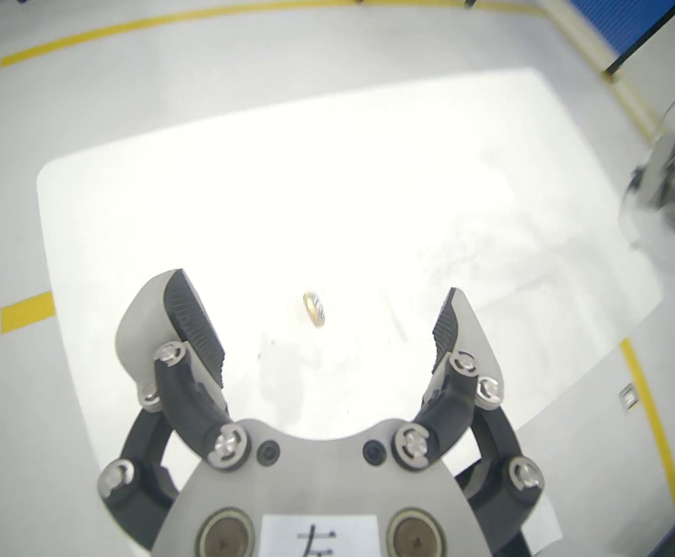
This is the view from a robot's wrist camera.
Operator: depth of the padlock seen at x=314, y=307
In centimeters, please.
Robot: 30.8 centimeters
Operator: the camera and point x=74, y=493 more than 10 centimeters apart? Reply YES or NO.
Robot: YES
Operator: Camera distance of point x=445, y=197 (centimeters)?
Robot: 40.9 centimeters
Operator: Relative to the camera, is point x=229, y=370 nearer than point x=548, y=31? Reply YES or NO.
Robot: YES
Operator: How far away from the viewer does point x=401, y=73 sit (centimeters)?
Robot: 143.2 centimeters
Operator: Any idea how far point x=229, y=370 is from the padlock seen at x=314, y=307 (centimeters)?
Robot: 12.8 centimeters
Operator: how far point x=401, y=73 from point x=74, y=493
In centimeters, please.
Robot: 201.2 centimeters
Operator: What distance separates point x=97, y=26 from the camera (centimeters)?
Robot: 120.1 centimeters
